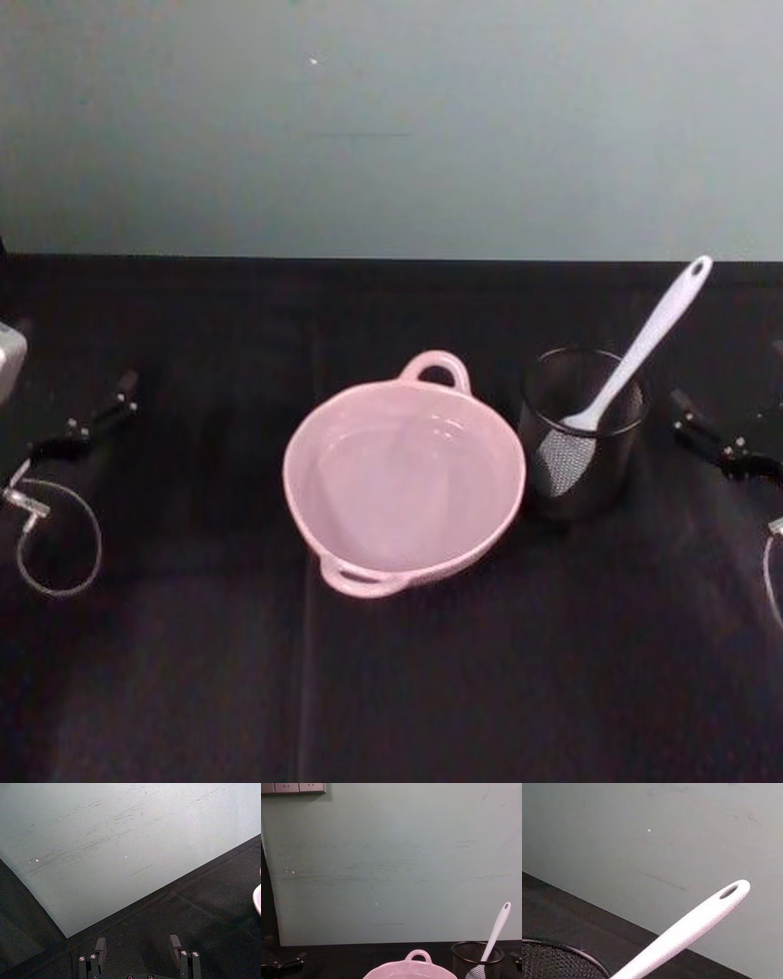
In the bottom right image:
Are the camera and the spoon near (659, 956) separated by more than 10 in?
no

What distance separates the spoon near (659, 956) from the spot at (644, 872) (inches)? Tell me briefly.
Roughly 24.5 in in a straight line.

Report the depth value at the spot at (524, 868). In inches, please. Tell me briefly.
37.2 in, roughly.

I want to know how far the spot at (644, 872) is from the camera. In inches, please. Tell me briefly.
31.5 in, roughly.

I want to know how far the spot at (583, 961) is from the camera. In inches, please. Tell me briefly.
Somewhere near 8.8 in.

In this picture, how far from the camera is the spot at (670, 888) (inches)? Tell me briefly.
Roughly 30.9 in.

Range to the spot at (545, 945) (inches)? Tell me briefly.
Close to 9.1 in.

